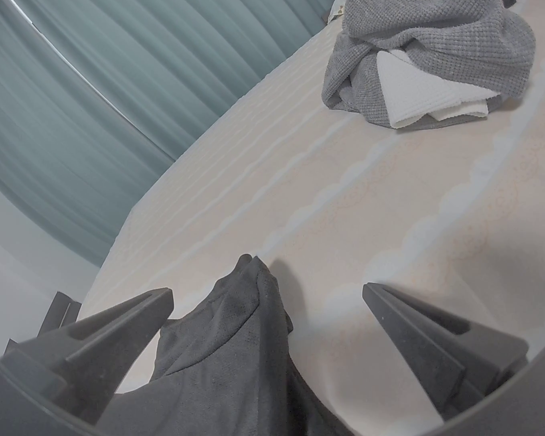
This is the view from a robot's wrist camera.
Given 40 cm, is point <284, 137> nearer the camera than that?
yes
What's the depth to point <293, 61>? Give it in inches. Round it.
Its depth is about 25 in.
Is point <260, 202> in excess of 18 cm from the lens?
yes
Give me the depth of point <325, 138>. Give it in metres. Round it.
Point <325, 138> sits about 0.22 m away.
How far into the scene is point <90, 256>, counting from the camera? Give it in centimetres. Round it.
About 179 cm from the camera.
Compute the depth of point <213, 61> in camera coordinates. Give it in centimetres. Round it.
The camera is 95 cm from point <213, 61>.
